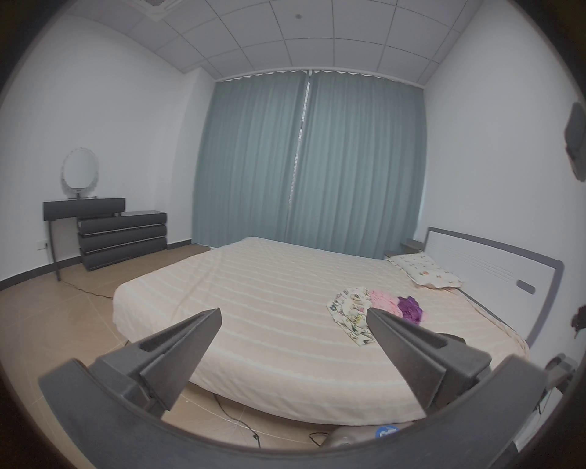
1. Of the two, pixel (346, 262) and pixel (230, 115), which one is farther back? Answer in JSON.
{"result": "pixel (230, 115)"}
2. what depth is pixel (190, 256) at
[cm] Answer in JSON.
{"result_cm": 192}
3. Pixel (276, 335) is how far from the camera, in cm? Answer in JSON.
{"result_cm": 47}
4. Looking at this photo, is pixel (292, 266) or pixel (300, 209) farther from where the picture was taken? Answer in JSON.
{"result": "pixel (300, 209)"}
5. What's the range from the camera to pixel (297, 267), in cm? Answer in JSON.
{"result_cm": 108}
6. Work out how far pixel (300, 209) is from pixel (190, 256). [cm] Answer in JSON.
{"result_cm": 160}
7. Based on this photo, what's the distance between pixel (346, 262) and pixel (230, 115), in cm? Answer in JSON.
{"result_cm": 256}
